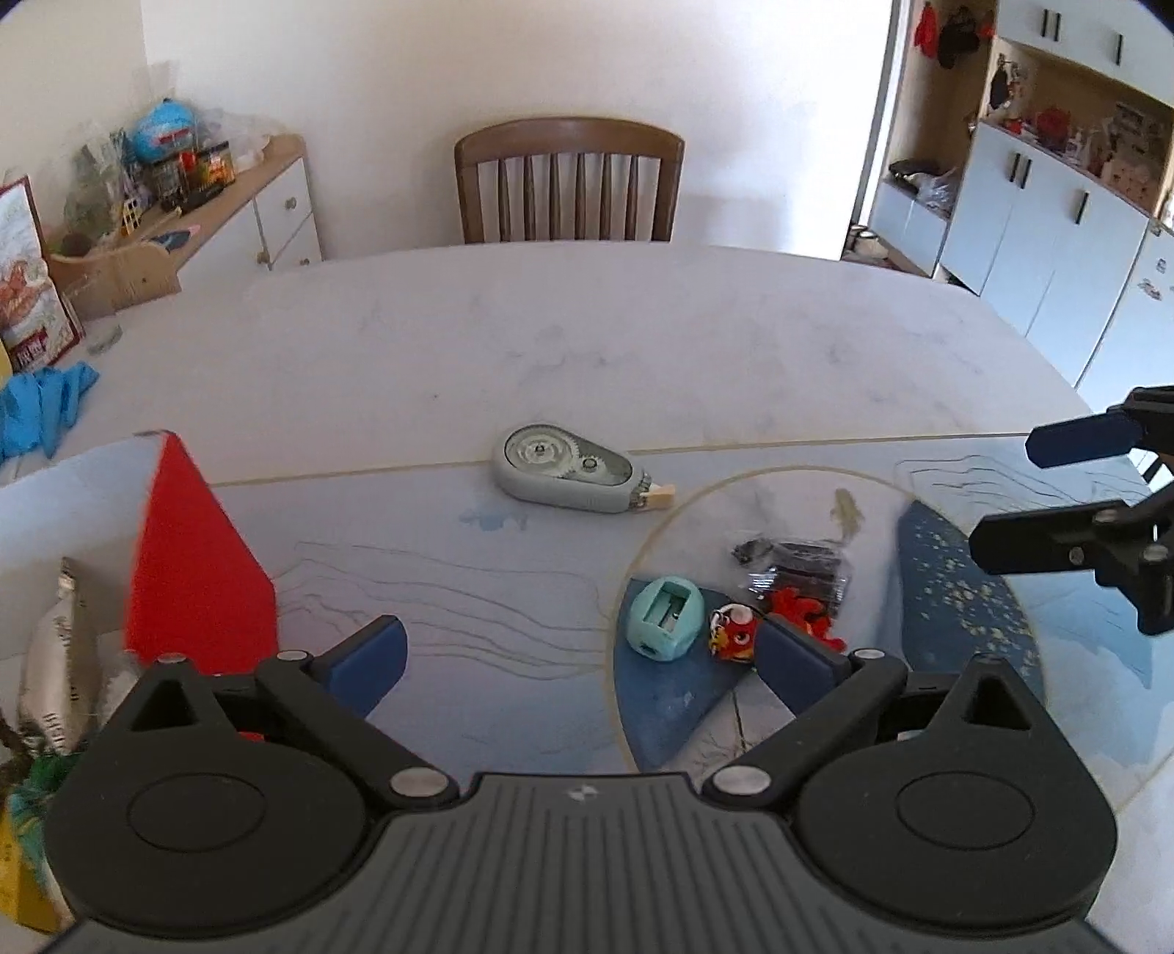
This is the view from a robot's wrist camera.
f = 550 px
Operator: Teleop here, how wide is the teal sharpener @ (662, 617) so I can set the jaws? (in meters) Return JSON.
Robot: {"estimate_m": 0.031}
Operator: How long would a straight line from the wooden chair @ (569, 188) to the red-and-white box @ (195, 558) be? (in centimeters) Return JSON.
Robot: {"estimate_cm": 105.2}
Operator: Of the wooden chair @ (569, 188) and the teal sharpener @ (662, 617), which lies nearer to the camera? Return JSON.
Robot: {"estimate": "teal sharpener"}
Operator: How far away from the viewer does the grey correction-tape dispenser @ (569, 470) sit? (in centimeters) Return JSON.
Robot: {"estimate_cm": 27.9}
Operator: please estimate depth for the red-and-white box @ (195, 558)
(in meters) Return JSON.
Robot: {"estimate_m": 0.156}
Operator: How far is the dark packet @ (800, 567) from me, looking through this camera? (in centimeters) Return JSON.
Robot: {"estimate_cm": 22.3}
